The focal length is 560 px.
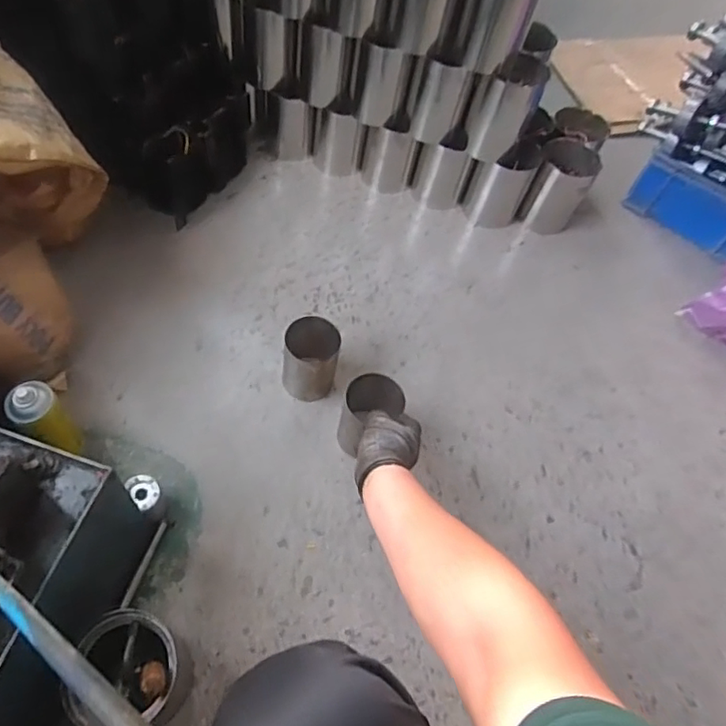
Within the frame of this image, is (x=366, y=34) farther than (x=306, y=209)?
No

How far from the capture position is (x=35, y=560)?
1.782ft

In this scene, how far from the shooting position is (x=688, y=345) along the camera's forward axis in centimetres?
114.6

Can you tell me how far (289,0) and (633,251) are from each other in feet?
2.80

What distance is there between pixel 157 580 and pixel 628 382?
0.88 meters

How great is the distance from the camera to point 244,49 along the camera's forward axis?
1.12m

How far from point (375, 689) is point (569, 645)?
14.7 centimetres

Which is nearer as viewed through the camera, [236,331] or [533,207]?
[236,331]

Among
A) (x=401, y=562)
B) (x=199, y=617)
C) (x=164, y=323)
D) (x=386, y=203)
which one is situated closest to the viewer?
(x=401, y=562)

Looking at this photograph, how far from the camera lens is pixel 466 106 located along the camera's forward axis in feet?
3.54

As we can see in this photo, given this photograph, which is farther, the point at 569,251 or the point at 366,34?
the point at 569,251

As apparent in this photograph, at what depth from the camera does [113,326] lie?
968mm

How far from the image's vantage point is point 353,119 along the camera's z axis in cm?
116.6

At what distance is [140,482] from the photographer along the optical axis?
768 mm

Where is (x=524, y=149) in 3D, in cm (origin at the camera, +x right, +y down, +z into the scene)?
(32.4, -43.4, 116.6)

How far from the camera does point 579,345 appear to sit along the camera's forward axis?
1104 millimetres

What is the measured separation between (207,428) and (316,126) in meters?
0.71

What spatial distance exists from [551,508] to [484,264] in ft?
1.87

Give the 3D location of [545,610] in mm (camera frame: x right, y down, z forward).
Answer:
(134, 184, 431)

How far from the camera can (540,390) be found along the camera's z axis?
1.05 m

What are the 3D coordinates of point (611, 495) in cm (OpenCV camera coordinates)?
(40.2, 21.7, 95.6)

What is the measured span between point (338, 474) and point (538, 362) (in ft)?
1.49

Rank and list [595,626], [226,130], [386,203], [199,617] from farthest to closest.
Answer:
1. [386,203]
2. [226,130]
3. [595,626]
4. [199,617]
